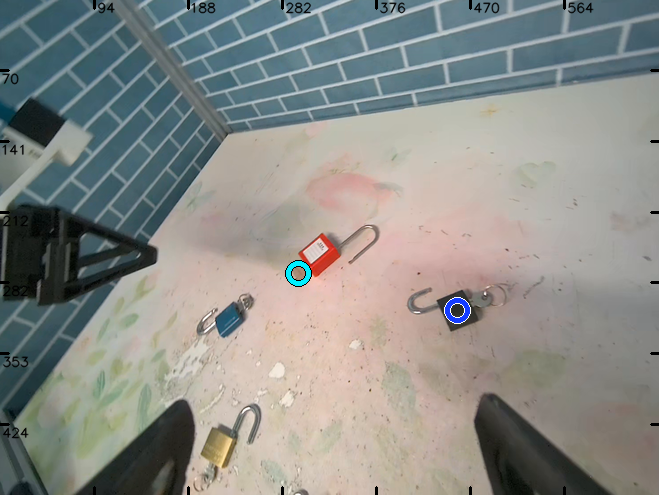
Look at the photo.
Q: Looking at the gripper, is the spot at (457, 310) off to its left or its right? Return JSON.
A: {"answer": "right"}
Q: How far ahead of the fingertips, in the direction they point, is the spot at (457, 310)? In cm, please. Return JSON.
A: {"answer_cm": 17.4}
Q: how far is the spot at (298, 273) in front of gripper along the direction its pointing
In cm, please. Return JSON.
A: {"answer_cm": 29.4}
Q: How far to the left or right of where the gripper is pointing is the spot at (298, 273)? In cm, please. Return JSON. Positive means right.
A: {"right_cm": -4.2}
